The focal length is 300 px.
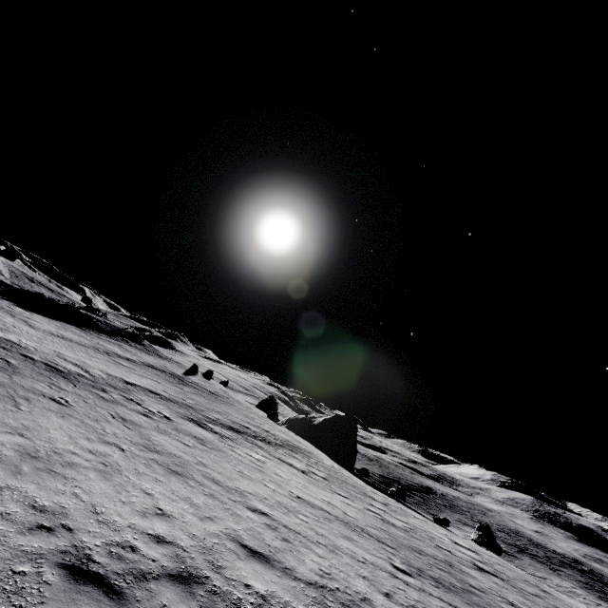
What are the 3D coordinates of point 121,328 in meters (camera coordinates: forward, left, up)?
(51.47, 30.96, -4.10)

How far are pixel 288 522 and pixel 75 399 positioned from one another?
10.3 m

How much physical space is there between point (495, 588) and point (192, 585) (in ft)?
50.5

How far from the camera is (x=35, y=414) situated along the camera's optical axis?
9938 millimetres

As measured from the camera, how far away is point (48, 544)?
5.26m

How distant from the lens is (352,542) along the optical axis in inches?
458

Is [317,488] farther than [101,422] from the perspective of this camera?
Yes

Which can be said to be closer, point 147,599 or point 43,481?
point 147,599

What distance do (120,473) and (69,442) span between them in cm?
197

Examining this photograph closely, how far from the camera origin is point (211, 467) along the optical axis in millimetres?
12594

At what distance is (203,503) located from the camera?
30.3 ft

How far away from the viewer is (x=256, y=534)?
29.2ft

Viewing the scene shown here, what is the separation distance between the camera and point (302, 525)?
11.1 meters

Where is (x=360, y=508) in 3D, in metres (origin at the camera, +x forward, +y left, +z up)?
(16.83, -3.13, -11.33)

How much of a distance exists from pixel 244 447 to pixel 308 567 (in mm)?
10870

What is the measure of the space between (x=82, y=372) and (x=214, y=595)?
1710 cm

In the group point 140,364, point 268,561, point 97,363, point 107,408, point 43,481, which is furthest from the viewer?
point 140,364

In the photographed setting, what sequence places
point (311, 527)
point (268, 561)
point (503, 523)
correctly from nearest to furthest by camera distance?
1. point (268, 561)
2. point (311, 527)
3. point (503, 523)

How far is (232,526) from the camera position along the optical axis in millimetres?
8703

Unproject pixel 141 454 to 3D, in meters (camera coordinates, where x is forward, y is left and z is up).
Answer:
(10.68, 5.72, -5.29)

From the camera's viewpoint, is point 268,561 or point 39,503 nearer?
point 39,503

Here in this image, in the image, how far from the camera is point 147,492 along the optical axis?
331 inches

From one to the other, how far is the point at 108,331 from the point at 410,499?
61796 mm
